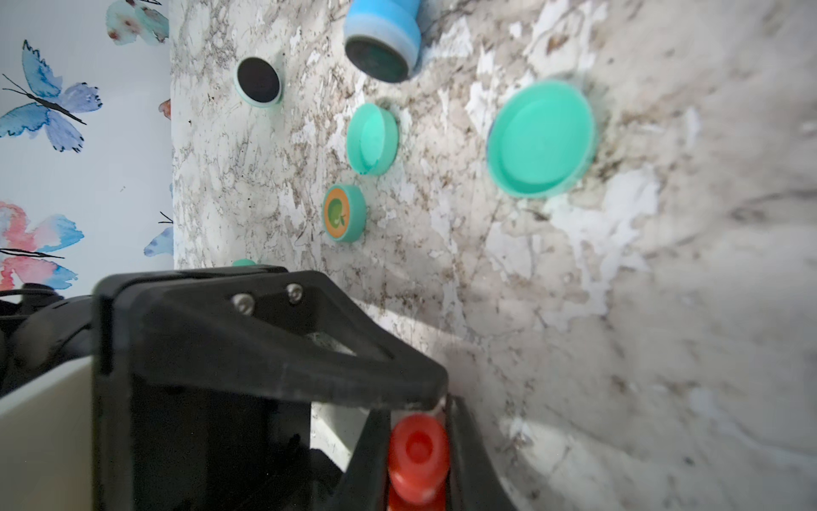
will need to grip the teal cap at (543, 139), how wide is it
1. 1 in 2. 2 in
1.
